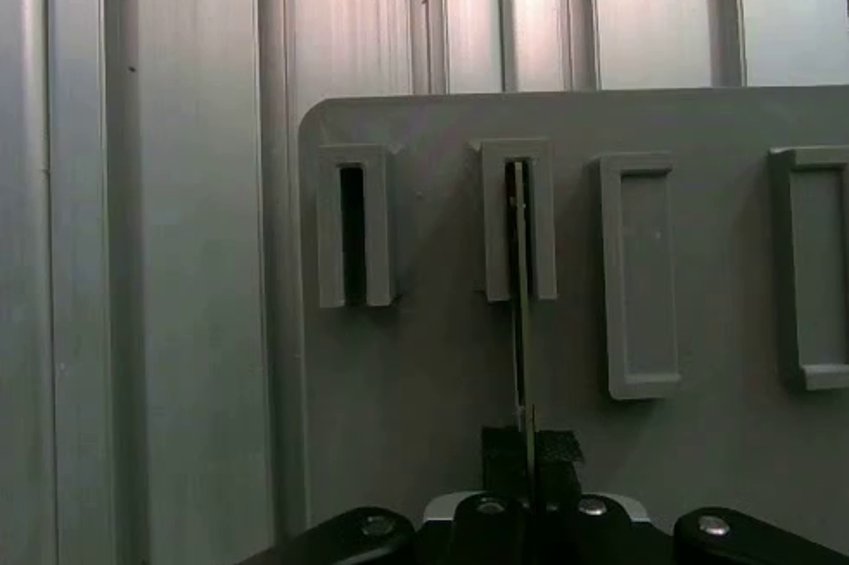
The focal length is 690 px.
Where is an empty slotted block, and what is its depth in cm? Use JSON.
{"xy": [355, 227], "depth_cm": 15.2}
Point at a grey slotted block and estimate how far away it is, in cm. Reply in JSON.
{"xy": [485, 228], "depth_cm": 15.6}
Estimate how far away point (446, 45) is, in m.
0.182
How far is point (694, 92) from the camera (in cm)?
17.5
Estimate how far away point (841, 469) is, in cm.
17.3
